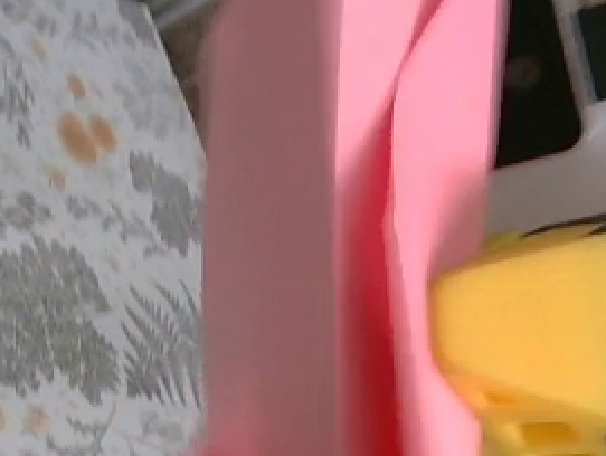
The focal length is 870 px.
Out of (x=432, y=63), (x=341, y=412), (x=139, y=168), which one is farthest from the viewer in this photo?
(x=139, y=168)

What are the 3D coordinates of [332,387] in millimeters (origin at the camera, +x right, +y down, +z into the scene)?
(4, 22, 116)

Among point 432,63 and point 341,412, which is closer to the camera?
point 341,412

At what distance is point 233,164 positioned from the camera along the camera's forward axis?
0.135 m

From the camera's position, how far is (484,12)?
0.540ft

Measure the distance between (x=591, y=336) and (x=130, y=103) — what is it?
625 mm

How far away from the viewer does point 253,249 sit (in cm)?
13.0

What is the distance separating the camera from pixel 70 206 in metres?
0.570

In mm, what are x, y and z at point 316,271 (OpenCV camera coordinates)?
(2, 6, 120)

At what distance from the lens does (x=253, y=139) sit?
0.132 meters

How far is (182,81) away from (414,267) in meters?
0.761

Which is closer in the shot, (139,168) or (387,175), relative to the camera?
(387,175)

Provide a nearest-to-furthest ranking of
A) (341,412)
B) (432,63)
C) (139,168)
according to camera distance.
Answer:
(341,412) → (432,63) → (139,168)

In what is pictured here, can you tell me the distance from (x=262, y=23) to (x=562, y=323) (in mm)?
64

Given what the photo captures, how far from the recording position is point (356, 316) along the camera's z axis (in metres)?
0.119

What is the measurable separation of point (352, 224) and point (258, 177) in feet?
0.060

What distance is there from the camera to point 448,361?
13.0 centimetres

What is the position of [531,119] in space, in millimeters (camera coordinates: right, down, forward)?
(54, -25, 210)

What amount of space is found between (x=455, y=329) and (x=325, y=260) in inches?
1.02

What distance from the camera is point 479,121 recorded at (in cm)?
15.9

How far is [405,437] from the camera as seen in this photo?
11.9cm

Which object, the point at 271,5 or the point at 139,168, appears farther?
the point at 139,168
